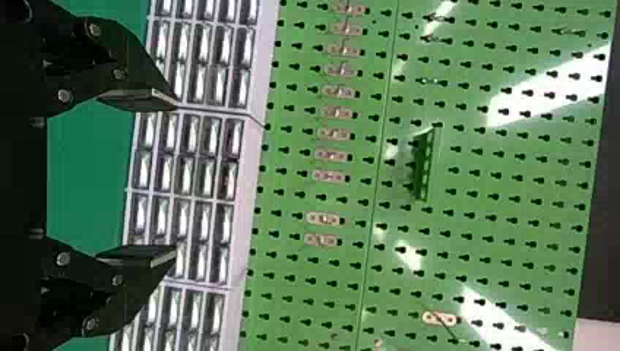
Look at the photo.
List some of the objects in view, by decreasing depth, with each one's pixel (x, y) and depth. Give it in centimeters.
- green perforated board: [427, 168]; 67.8 cm
- silver metal block: [160, 209]; 60.1 cm
- silver metal block: [182, 208]; 59.9 cm
- silver metal block: [146, 122]; 59.7 cm
- silver metal block: [165, 163]; 59.6 cm
- silver metal block: [144, 160]; 59.5 cm
- white grid tray: [192, 185]; 59.5 cm
- silver metal block: [170, 123]; 59.5 cm
- silver metal block: [222, 46]; 59.4 cm
- silver metal block: [239, 98]; 59.4 cm
- silver metal block: [189, 144]; 59.3 cm
- silver metal block: [186, 164]; 59.1 cm
- silver metal block: [244, 47]; 59.0 cm
- silver metal block: [217, 76]; 59.0 cm
- silver metal block: [233, 133]; 58.8 cm
- silver metal block: [205, 182]; 58.7 cm
- silver metal block: [209, 142]; 58.6 cm

